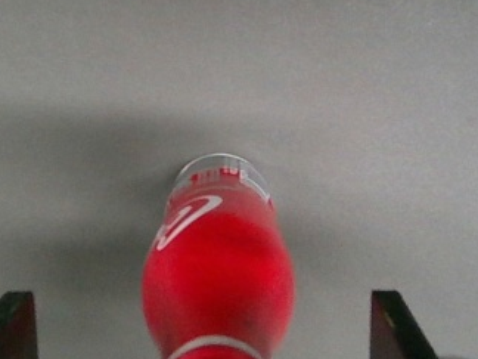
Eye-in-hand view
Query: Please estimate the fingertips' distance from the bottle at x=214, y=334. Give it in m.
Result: 0.023m
